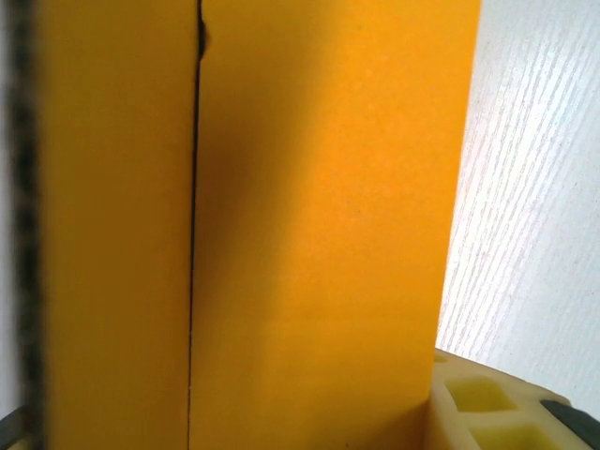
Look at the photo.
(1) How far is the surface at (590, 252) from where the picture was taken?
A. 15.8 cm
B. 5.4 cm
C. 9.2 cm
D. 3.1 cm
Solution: A
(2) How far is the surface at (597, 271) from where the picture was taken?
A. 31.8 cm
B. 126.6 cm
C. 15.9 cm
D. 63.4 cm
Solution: C
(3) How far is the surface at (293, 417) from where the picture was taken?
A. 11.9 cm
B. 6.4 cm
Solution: B
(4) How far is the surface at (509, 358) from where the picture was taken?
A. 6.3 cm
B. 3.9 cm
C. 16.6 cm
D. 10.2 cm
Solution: C
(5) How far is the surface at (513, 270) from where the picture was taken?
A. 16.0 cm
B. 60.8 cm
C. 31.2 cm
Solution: A
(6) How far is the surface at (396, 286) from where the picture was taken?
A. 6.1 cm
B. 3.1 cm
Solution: A
